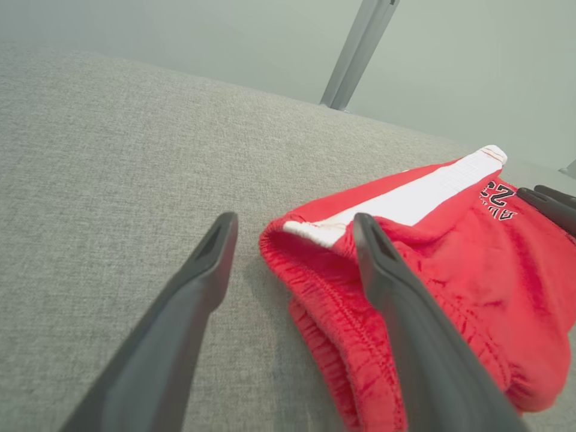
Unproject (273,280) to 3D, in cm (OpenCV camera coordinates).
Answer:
(-0.7, 3.4, 15.8)

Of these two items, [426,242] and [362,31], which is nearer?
[426,242]

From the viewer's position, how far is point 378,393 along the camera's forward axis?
0.354 feet

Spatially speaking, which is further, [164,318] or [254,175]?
[254,175]

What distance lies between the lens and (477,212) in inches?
9.80

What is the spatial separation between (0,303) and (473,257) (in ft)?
0.820

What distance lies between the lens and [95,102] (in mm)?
213

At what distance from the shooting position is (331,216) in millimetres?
148

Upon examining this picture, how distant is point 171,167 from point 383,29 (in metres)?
0.593

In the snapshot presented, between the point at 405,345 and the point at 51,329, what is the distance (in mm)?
129

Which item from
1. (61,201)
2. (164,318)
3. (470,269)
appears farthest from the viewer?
(470,269)

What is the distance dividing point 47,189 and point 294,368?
0.512ft

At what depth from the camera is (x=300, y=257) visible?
14.1cm

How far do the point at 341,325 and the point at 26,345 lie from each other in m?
0.122

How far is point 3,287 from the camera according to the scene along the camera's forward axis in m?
0.116

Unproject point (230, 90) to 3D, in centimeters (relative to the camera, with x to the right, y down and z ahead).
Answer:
(-5.9, -13.2, 30.0)

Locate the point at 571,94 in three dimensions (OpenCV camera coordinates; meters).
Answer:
(0.810, -0.346, 0.784)

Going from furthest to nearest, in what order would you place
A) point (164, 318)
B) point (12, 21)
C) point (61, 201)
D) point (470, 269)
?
1. point (12, 21)
2. point (470, 269)
3. point (61, 201)
4. point (164, 318)

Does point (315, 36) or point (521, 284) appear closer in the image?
point (521, 284)

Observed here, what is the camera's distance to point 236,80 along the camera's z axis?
1.948ft

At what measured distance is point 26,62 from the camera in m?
0.228

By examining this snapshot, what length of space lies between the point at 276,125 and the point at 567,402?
0.940 ft

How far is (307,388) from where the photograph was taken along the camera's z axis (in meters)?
0.130
